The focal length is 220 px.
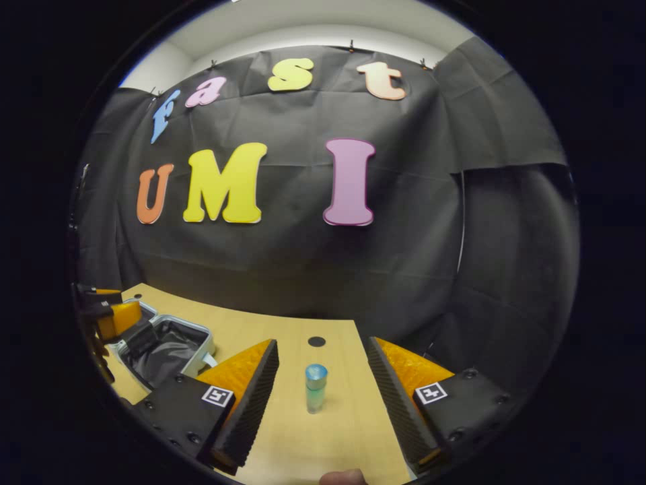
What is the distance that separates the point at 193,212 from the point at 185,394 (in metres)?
0.84

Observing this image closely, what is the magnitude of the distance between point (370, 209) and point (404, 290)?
0.36 meters

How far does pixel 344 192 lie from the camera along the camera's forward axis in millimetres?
720

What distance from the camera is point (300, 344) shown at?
1.973 ft

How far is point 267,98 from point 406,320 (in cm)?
115.1

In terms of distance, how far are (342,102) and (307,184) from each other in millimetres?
411

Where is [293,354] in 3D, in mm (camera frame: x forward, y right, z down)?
(551, -83, 358)

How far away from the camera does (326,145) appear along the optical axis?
70.7 centimetres

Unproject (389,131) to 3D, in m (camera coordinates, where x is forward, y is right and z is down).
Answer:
(0.695, 0.244, -0.466)

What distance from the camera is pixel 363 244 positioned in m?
0.74

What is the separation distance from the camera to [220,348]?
531 mm

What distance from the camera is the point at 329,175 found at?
0.72m

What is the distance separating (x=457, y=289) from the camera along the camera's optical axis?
2.429 ft

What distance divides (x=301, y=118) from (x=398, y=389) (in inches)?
34.59

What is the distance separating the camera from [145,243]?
0.78 m

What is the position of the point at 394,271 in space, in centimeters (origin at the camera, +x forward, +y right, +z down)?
(75.5, 25.7, 11.1)

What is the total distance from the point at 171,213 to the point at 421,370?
97.7cm

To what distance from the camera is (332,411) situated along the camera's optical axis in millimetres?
337
